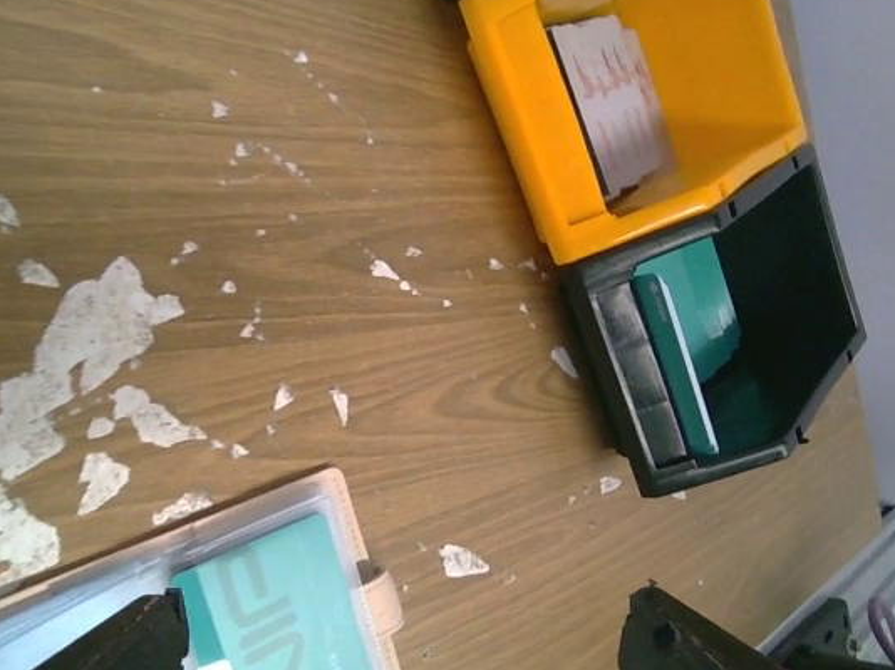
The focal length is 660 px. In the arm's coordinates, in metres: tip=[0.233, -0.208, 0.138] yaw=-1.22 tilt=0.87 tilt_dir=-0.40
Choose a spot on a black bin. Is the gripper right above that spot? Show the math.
Black bin: pixel (773, 231)
Where the gripper would land: (129, 567)
Gap right in the picture ≈ 0.338 m
Gap up in the picture ≈ 0.170 m
Picture right, in the arm's axes = (cos(yaw), sin(yaw)) = (cos(-1.22), sin(-1.22)) = (0.344, -0.939)
Picture up, in the arm's axes = (-sin(yaw), cos(yaw)) = (0.939, 0.344)
Move = gap right × picture right + gap up × picture up = 0.338 × (0.344, -0.939) + 0.170 × (0.939, 0.344) = (0.276, -0.259) m
New position = tip + move = (0.233, -0.208) + (0.276, -0.259) = (0.509, -0.467) m
Length of the move = √(0.276² + (-0.259)²) = 0.378 m
Lined up (within 0.02 m)? 0.378 ≥ 0.02, so no
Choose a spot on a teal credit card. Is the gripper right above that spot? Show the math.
Teal credit card: pixel (277, 640)
Where the gripper would land: (129, 567)
Gap right in the picture ≈ 0.042 m
Gap up in the picture ≈ -0.024 m
Picture right, in the arm's axes = (cos(yaw), sin(yaw)) = (cos(-1.22), sin(-1.22)) = (0.344, -0.939)
Picture up, in the arm's axes = (-sin(yaw), cos(yaw)) = (0.939, 0.344)
Move = gap right × picture right + gap up × picture up = 0.042 × (0.344, -0.939) + (-0.024) × (0.939, 0.344) = (-0.008, -0.048) m
New position = tip + move = (0.233, -0.208) + (-0.008, -0.048) = (0.225, -0.256) m
Length of the move = √((-0.008)² + (-0.048)²) = 0.049 m
Lined up (within 0.02 m)? 0.049 ≥ 0.02, so no
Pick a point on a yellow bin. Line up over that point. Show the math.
Yellow bin: pixel (709, 39)
Where the gripper would land: (129, 567)
Gap right in the picture ≈ 0.279 m
Gap up in the picture ≈ 0.267 m
Picture right, in the arm's axes = (cos(yaw), sin(yaw)) = (cos(-1.22), sin(-1.22)) = (0.344, -0.939)
Picture up, in the arm's axes = (-sin(yaw), cos(yaw)) = (0.939, 0.344)
Move = gap right × picture right + gap up × picture up = 0.279 × (0.344, -0.939) + 0.267 × (0.939, 0.344) = (0.347, -0.170) m
New position = tip + move = (0.233, -0.208) + (0.347, -0.170) = (0.580, -0.378) m
Length of the move = √(0.347² + (-0.170)²) = 0.386 m
Lined up to begin with (within 0.02 m)? 0.386 ≥ 0.02, so no
